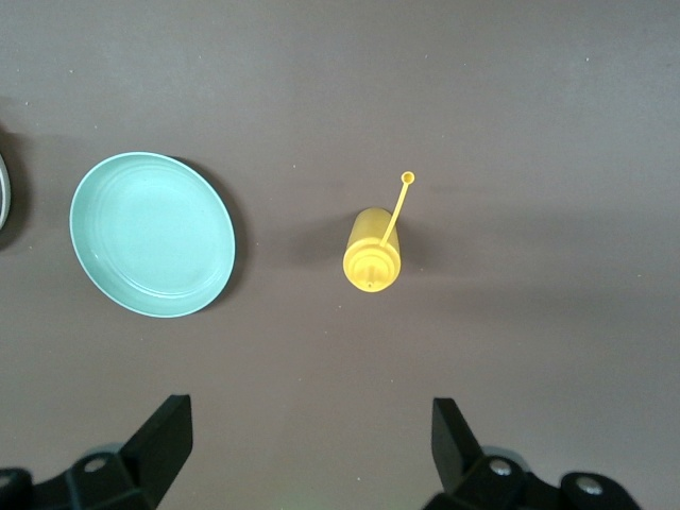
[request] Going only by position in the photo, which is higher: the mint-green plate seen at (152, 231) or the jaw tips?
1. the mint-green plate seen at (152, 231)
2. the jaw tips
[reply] 1. the mint-green plate seen at (152, 231)
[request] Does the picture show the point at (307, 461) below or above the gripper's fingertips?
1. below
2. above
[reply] 1. below
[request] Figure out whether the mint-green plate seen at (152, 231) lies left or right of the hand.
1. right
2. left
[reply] 2. left
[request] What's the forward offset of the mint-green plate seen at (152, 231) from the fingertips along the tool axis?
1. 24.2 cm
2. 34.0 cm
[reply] 2. 34.0 cm
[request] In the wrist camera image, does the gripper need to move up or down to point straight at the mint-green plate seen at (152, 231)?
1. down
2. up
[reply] 2. up
